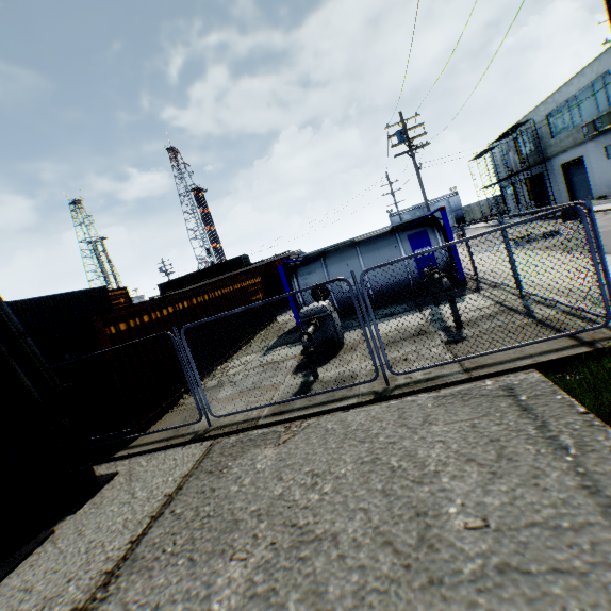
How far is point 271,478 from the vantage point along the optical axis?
379 centimetres

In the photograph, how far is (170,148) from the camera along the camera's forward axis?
236 feet

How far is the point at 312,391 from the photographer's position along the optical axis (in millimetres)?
7284

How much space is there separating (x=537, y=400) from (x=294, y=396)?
4.66 metres

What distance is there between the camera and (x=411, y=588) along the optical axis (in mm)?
2182

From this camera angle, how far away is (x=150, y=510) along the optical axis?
3.95m

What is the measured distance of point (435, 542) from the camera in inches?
95.5

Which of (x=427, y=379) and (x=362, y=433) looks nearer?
(x=362, y=433)

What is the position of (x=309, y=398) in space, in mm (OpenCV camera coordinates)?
(69, 1867, 6946)

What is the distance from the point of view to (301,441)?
14.3 feet

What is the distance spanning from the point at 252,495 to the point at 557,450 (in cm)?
283

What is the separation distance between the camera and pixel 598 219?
18.9 metres

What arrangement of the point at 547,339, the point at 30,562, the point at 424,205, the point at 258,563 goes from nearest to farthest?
the point at 258,563 → the point at 30,562 → the point at 547,339 → the point at 424,205

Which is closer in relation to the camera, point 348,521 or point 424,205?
point 348,521

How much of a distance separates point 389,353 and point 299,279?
22.8 ft

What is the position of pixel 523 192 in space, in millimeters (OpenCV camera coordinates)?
(26168, -13695, 40685)

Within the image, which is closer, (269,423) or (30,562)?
(30,562)

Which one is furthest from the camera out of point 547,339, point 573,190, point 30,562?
point 573,190

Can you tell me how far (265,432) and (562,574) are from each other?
3574 millimetres

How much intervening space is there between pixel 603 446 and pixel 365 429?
217cm

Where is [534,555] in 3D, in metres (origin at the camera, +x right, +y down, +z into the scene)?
(1.39, 1.51, 2.13)

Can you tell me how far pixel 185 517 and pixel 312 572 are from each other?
67.5 inches

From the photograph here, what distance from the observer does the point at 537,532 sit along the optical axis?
226cm
